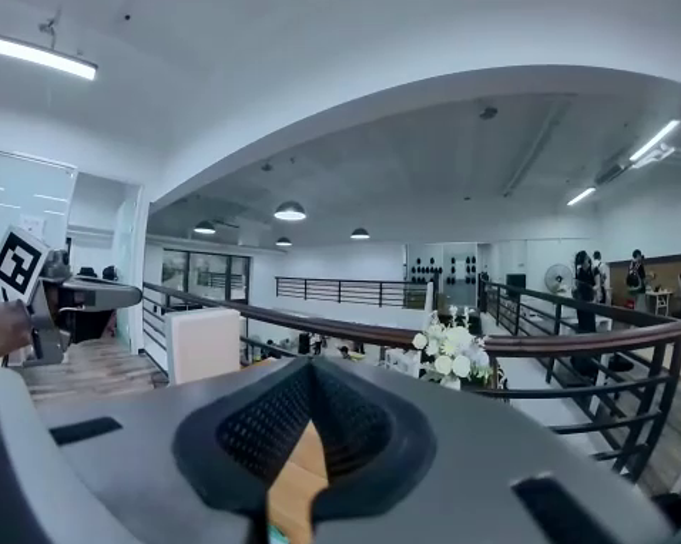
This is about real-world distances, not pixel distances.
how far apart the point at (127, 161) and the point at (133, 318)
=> Around 2.07 m.
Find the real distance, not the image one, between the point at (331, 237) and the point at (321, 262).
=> Around 0.91 m.
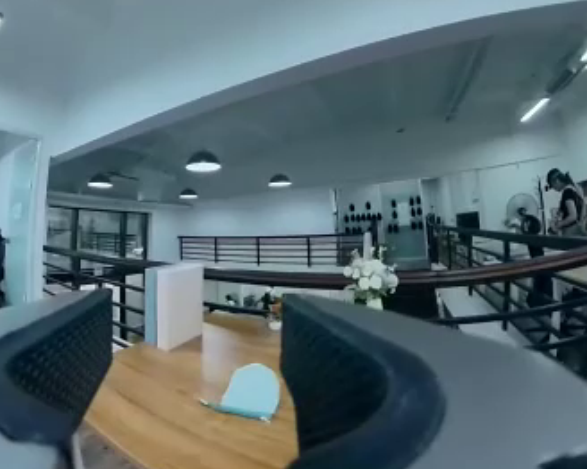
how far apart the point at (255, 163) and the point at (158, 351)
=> Around 6.03 m.
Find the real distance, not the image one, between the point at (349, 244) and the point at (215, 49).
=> Around 5.84 m.
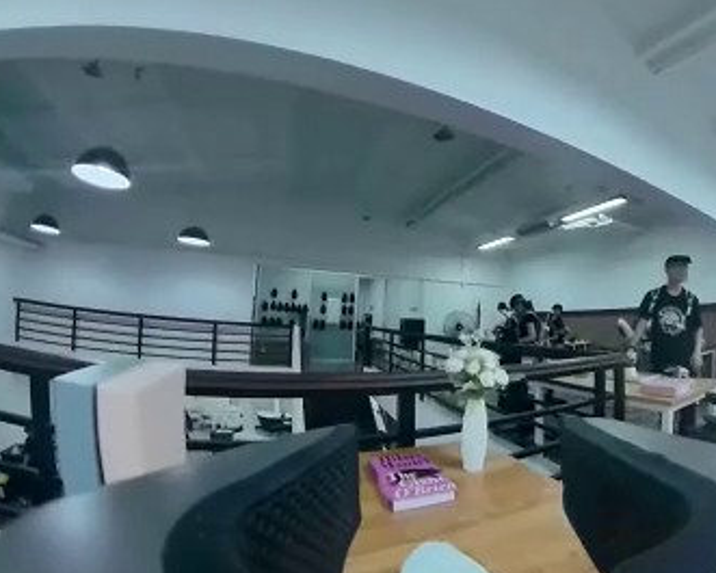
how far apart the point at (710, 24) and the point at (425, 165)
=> Around 3.67 m.
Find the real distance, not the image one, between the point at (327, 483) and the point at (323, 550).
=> Around 0.02 m.
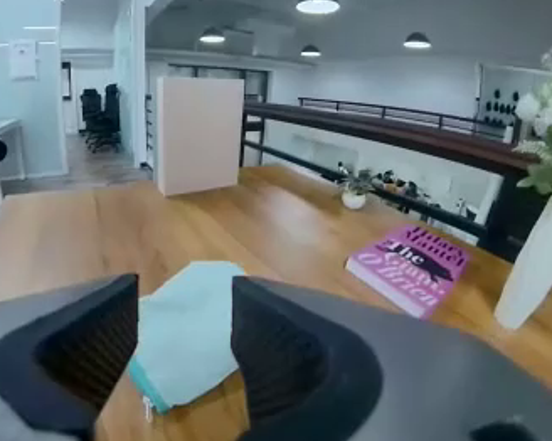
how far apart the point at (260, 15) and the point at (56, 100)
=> Around 4.43 m.
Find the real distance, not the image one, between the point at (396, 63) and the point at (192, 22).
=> Around 4.49 m.
